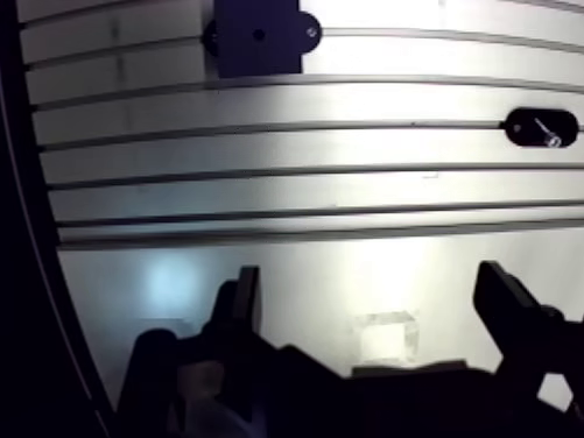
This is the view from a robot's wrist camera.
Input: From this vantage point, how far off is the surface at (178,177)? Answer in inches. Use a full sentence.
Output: Measured from the camera, the surface at (178,177) is 19.4 in away.
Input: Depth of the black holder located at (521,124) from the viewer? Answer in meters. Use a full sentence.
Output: The range from the camera to the black holder located at (521,124) is 0.452 m.
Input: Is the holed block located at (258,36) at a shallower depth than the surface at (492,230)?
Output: yes
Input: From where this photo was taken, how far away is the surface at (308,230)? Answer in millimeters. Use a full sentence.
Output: The surface at (308,230) has a depth from the camera of 518 mm.
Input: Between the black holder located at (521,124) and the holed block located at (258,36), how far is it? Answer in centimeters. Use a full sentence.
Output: The distance separating the holed block located at (258,36) and the black holder located at (521,124) is roughly 30.6 cm.
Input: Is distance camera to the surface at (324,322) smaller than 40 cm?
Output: no
